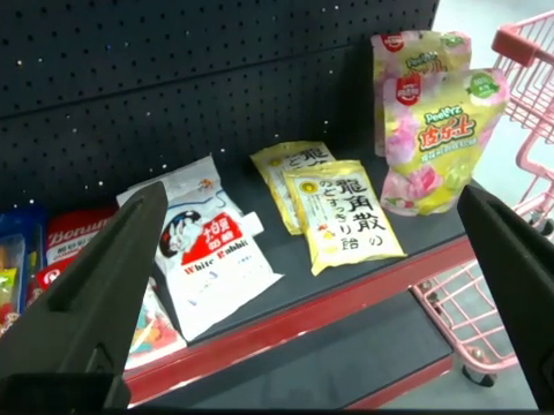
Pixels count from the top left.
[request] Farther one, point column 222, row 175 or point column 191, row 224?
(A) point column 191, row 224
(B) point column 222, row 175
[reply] B
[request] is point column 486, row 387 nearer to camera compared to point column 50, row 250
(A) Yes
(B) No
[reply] B
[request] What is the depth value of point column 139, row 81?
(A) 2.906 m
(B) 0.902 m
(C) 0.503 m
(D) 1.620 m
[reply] C
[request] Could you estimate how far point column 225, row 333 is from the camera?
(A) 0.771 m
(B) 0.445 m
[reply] B
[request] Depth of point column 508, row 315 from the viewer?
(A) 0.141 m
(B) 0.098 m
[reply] B
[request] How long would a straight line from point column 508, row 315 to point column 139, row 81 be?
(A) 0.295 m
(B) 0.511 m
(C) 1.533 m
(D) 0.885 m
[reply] B
